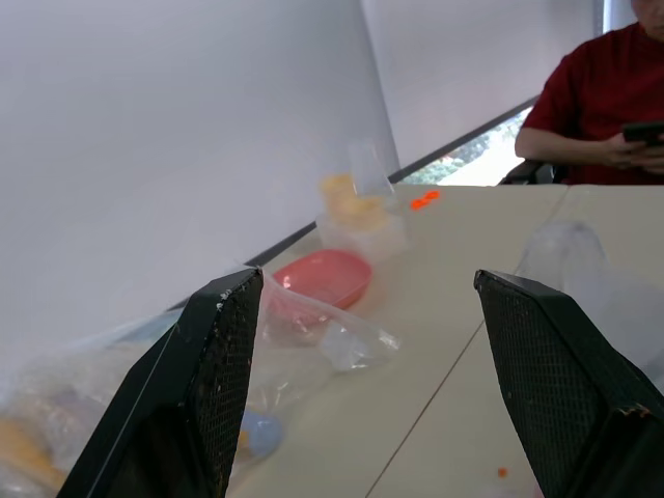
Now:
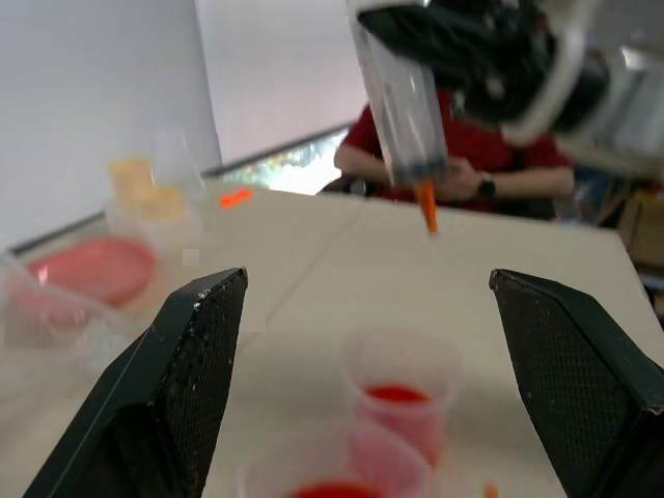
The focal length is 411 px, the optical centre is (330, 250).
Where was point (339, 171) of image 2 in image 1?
[522, 159]
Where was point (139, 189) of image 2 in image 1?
[346, 203]
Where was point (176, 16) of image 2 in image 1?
[351, 37]
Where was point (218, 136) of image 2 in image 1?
[395, 141]
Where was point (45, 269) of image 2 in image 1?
[287, 278]
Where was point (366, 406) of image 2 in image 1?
hidden
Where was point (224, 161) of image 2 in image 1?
[402, 164]
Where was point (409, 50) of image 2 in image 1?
out of view
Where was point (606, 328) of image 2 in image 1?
on the gripper
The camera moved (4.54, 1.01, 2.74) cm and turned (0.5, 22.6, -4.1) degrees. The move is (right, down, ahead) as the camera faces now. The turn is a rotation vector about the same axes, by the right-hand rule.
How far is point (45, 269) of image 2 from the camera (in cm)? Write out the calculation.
Match in image 1: (287, 278)
Lens distortion: small
With the camera's turn undone = (287, 278) rotated by (-0.5, -22.6, 4.1) degrees = (104, 276)
Parallax in x = 104 - 45 = 59 px
Pixels from centre = 104 - 330 = -226 px
Depth = (focal length * move right - pixels from centre * move ahead) / parallax = (411 * 4.54 - (-226) * 2.74) / 59 = (1865.94 - (-619.24)) / 59 = 2485.18 / 59 = 42.1 cm
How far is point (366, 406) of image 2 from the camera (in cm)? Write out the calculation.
Match in image 1: hidden, so can't triangulate
Estimated depth ~ 26.5 cm
